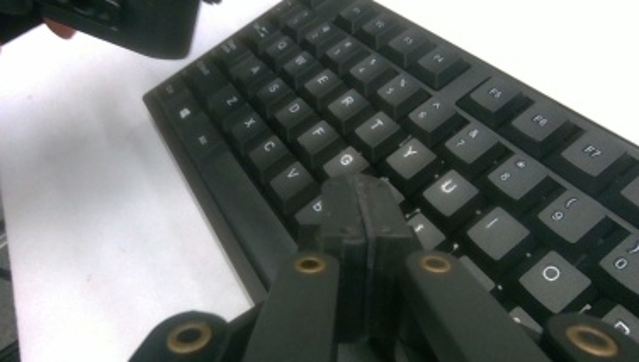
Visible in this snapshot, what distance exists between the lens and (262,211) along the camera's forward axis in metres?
0.138

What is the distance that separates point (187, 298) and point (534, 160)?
0.136 meters

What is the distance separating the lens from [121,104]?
0.743ft

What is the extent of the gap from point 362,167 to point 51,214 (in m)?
0.166

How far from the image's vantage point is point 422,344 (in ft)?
0.213

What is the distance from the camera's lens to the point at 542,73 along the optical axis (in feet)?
0.538

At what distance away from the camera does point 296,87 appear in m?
0.171

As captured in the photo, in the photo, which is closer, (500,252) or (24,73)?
(500,252)

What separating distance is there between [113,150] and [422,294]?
0.652 feet

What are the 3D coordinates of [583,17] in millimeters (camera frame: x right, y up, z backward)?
(127, 79, -176)

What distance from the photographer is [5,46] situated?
304mm

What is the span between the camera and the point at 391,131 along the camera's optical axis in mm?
139

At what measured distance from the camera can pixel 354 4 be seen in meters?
0.187

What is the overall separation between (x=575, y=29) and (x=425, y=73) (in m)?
0.085

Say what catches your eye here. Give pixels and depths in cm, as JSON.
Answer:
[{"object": "keyboard", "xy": [435, 135], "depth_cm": 13.5}]

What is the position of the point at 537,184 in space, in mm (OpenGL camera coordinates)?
(68, -1, -114)

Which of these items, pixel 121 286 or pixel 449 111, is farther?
pixel 121 286
